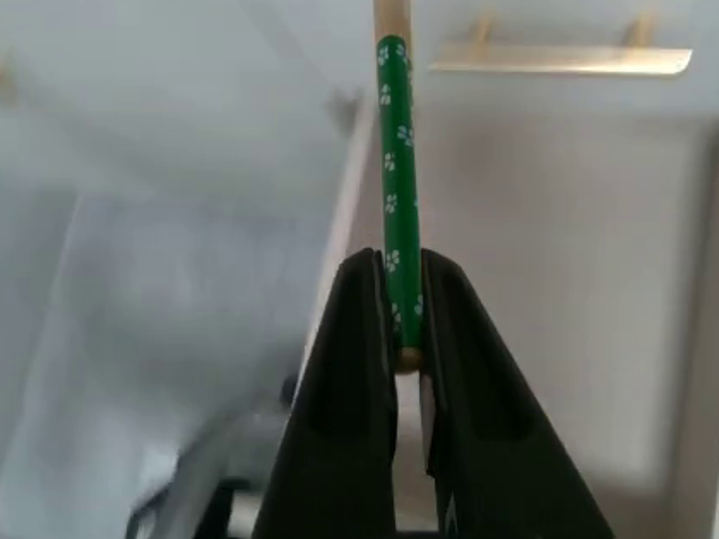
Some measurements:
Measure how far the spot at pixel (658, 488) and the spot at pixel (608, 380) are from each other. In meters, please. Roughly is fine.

0.11m

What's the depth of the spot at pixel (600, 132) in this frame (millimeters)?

600mm

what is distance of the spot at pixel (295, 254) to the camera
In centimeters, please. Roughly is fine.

107cm

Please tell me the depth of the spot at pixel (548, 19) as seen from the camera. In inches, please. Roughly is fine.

14in

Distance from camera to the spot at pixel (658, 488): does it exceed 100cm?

no

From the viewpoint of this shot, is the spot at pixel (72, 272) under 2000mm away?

yes

